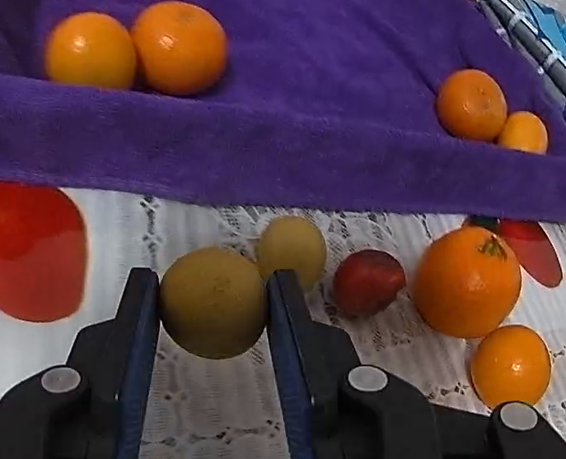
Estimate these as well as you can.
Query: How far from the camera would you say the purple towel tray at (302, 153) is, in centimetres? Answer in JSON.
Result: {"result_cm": 17.6}
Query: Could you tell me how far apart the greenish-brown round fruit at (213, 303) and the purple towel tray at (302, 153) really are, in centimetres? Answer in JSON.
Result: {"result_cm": 7.9}
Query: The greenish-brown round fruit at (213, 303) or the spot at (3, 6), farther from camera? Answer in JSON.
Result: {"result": "spot at (3, 6)"}
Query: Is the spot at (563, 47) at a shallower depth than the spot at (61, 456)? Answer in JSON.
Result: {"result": false}
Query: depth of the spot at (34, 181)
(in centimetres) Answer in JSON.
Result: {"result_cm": 15.0}
